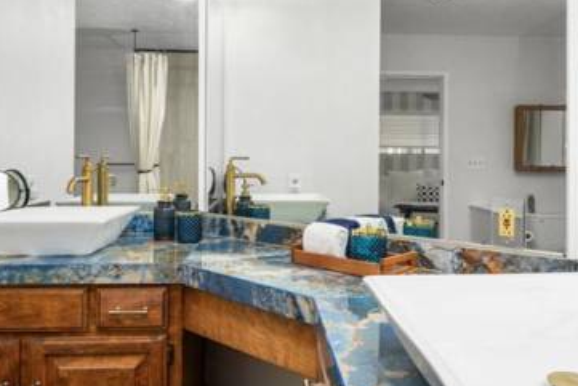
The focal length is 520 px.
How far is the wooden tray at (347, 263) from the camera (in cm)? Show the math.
Edge pixels: (292, 259), (418, 265)
Physical size ≈ 37.2 cm
Size in the image = √((418 − 292)² + (265 − 259)²) = 126 px
Distance from the camera = focal length × physical size / size in the image = 520 × 37.2 / 126 = 153.5 cm
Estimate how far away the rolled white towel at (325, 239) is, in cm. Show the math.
Edge pixels: (301, 234), (348, 242)
Physical size ≈ 14.7 cm
Size in the image = √((348 − 301)² + (242 − 234)²) = 48 px
Distance from the camera = focal length × physical size / size in the image = 520 × 14.7 / 48 = 159.2 cm
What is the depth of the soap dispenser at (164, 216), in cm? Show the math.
Edge pixels: (164, 192), (164, 240)
Physical size ≈ 20.1 cm
Size in the image = 240 − 192 = 48 px
Distance from the camera = focal length × physical size / size in the image = 520 × 20.1 / 48 = 217.8 cm
